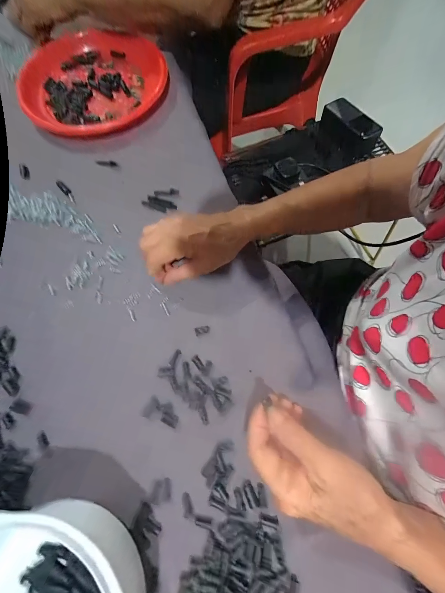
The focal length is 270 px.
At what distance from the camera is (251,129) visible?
683mm

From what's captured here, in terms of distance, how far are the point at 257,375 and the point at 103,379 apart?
166mm

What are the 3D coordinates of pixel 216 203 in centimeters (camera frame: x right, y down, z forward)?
(-0.9, -12.8, 36.6)

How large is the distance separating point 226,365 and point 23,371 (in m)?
0.220

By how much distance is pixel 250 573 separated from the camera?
0.227 m

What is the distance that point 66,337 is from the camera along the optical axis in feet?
0.981

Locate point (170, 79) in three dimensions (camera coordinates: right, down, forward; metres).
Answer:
(-0.081, -0.338, 0.414)

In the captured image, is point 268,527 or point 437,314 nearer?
point 437,314

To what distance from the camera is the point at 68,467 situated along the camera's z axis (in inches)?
10.19

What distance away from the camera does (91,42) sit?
0.448 metres

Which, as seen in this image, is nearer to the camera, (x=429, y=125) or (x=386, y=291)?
(x=386, y=291)

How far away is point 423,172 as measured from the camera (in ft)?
0.736

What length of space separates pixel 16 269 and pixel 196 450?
29.6 centimetres

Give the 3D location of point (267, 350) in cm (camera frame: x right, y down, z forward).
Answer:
(5.1, 6.1, 30.0)

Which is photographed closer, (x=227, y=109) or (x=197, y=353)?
(x=197, y=353)

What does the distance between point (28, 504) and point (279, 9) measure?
800 mm

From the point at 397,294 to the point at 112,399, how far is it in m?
0.309

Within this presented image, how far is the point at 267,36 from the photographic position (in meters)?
0.463

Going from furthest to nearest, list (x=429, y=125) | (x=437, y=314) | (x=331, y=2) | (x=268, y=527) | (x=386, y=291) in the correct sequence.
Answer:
(x=429, y=125)
(x=331, y=2)
(x=386, y=291)
(x=268, y=527)
(x=437, y=314)

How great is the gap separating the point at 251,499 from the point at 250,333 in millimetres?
157

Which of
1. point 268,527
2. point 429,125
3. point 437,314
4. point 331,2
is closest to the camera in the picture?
point 437,314

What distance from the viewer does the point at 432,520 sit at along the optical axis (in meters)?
0.216

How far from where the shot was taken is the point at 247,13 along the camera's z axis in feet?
1.582
